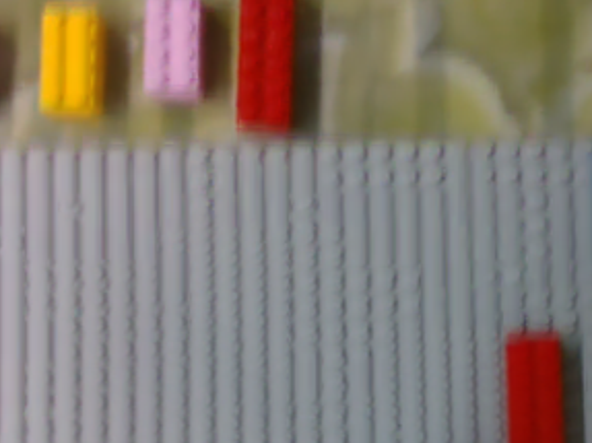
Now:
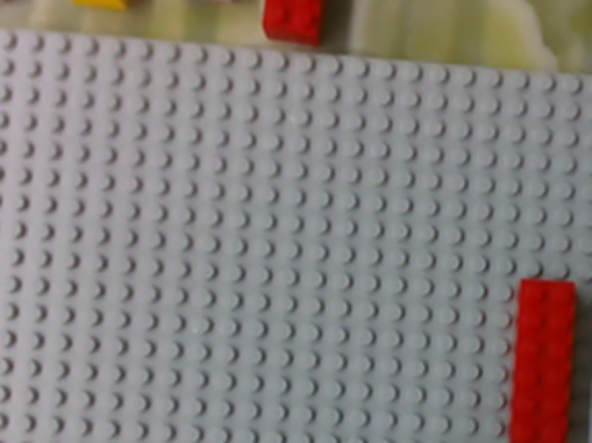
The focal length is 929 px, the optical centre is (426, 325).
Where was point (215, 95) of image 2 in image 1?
[196, 189]
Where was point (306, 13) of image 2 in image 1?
[276, 105]
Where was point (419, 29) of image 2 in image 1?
[385, 110]
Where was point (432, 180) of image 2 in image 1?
[411, 248]
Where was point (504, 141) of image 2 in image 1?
[477, 207]
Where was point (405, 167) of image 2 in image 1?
[384, 239]
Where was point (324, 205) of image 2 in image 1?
[313, 284]
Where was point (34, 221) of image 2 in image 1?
[38, 329]
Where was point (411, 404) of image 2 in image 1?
out of view
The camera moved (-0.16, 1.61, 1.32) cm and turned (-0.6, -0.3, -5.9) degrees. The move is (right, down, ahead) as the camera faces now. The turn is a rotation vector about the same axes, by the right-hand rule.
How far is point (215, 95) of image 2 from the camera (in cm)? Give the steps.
Same point in image 1: (196, 189)
Lens distortion: small
Corrected for the turn = (196, 189) rotated by (0.6, 0.3, 5.9) degrees = (216, 157)
Shift in y = 157 - 95 = 62 px
Pixels from centre = 157 - 325 = -168 px
Depth = (focal length * move down - pixels from centre * move ahead) / shift = (929 * 1.61 - (-168) * 1.32) / 62 = (1495.69 - (-221.76)) / 62 = 1717.45 / 62 = 27.7 cm
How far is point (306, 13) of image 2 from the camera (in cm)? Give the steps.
Same point in image 1: (276, 105)
Lens distortion: small
Corrected for the turn = (276, 105) rotated by (0.6, 0.3, 5.9) degrees = (305, 81)
Shift in y = 81 - 13 = 68 px
Pixels from centre = 81 - 325 = -244 px
Depth = (focal length * move down - pixels from centre * move ahead) / shift = (929 * 1.61 - (-244) * 1.32) / 68 = (1495.69 - (-322.08)) / 68 = 1817.77 / 68 = 26.7 cm
